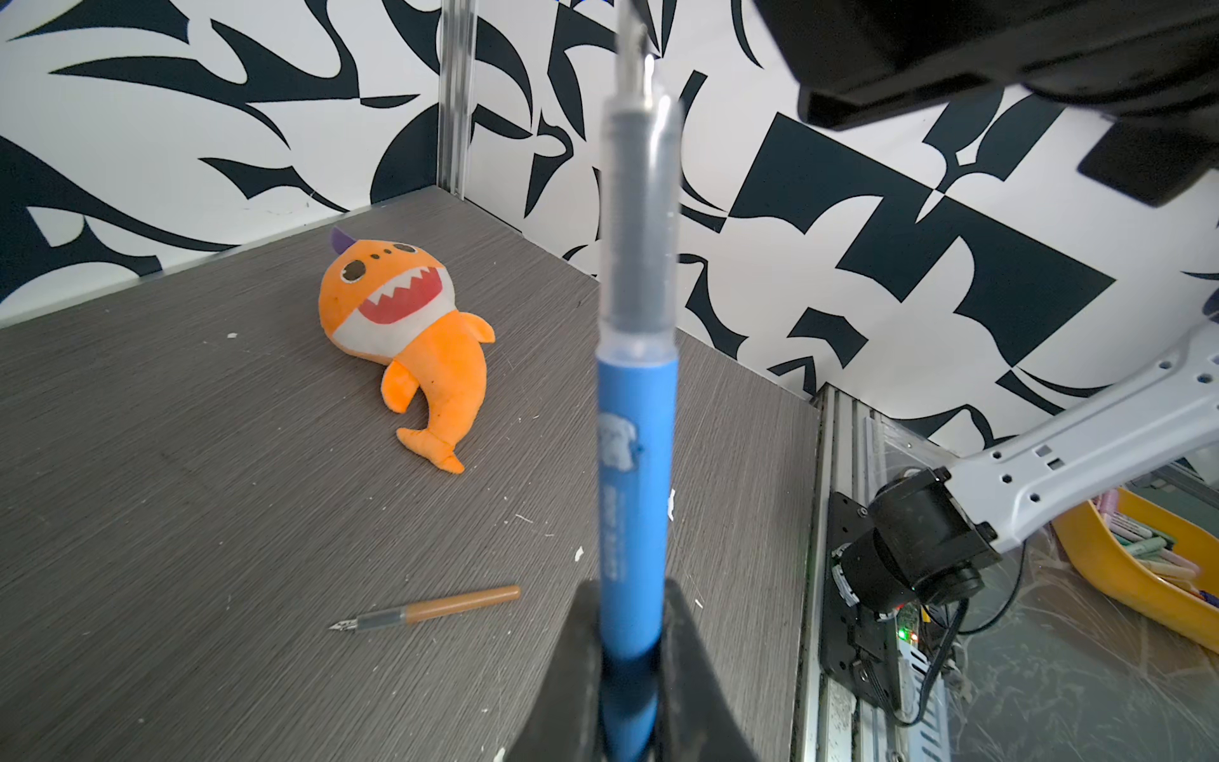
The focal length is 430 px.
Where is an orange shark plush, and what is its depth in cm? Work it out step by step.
Location: (391, 319)
Opposite edges: (339, 230), (472, 422)
Apparent size = √((472 - 339)² + (422 - 230)²) = 234 px
Actual size ≈ 22.5 cm
Depth = focal length × actual size / apparent size = 430 × 22.5 / 234 = 41.3 cm
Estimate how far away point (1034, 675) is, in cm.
43.3
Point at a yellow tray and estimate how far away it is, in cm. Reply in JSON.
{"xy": [1102, 562], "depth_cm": 52.8}
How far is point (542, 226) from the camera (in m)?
0.754
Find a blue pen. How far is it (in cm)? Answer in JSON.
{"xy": [632, 522], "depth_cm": 6.4}
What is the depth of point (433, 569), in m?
0.330
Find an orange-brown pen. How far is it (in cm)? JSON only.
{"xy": [442, 607], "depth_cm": 30.8}
